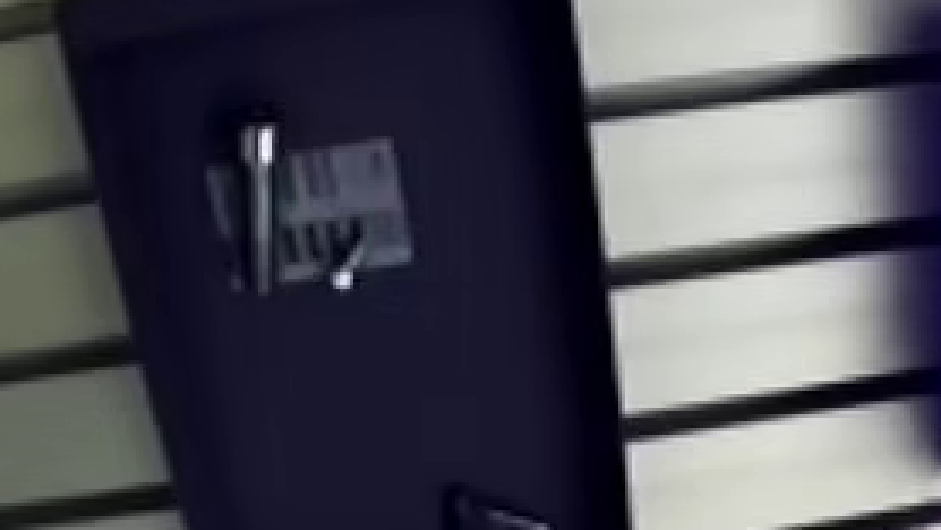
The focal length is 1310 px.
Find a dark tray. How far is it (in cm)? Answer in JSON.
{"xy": [402, 389], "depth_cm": 37.6}
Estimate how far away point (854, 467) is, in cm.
39.3
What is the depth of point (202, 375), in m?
0.373
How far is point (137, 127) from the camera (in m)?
0.342
